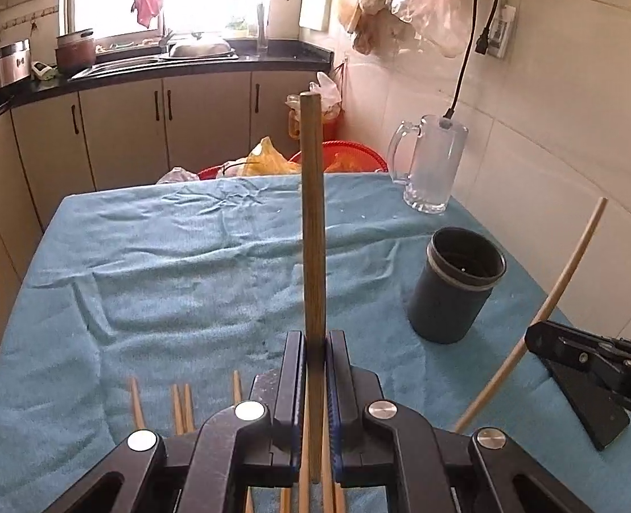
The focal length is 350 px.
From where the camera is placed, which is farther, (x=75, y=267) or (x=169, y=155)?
(x=169, y=155)

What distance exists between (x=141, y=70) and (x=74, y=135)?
1.328ft

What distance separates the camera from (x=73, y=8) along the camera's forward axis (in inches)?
47.28

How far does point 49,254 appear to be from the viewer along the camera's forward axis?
1.252ft

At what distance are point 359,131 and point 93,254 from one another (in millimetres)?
1036

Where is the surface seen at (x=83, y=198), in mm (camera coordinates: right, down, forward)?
(-394, -97, 496)

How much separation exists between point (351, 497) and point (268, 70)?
1.453m

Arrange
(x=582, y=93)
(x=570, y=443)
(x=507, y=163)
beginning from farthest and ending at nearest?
1. (x=507, y=163)
2. (x=582, y=93)
3. (x=570, y=443)

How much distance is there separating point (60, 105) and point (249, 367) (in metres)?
1.442

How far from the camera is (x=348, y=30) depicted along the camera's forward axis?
919 mm

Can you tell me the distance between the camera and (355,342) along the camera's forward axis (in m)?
0.347

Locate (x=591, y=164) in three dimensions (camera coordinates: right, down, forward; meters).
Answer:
(0.450, -0.147, 0.425)

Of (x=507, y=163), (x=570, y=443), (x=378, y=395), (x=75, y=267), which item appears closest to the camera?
(x=378, y=395)

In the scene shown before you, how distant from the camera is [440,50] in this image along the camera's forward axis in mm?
622

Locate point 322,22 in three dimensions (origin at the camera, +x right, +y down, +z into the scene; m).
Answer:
(0.030, -1.035, 1.303)

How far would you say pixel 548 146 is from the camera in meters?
0.505

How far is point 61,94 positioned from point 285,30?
46.99 inches

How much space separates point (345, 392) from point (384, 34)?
3.718 ft

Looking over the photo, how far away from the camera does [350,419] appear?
0.078m

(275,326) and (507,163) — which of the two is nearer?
(275,326)

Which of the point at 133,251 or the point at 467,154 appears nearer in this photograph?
the point at 133,251

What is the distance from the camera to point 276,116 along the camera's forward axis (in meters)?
1.427

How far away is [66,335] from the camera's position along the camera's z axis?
0.295 m
